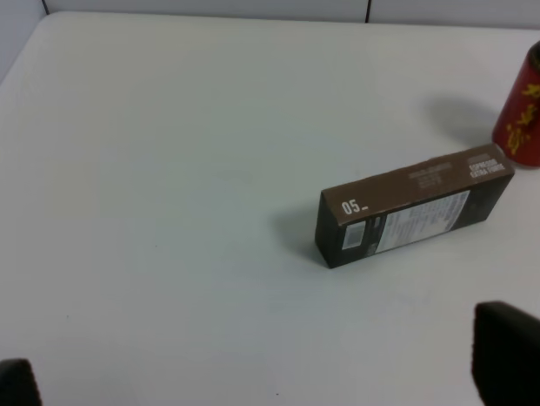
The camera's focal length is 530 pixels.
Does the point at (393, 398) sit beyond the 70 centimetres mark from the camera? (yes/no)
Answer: no
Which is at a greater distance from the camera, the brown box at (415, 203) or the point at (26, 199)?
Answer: the point at (26, 199)
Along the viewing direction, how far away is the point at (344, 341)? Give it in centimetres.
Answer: 38.6 centimetres
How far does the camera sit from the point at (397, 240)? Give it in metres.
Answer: 0.423 metres
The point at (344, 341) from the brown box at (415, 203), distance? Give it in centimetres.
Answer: 11.3 centimetres
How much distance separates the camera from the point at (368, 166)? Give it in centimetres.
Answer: 49.9 centimetres
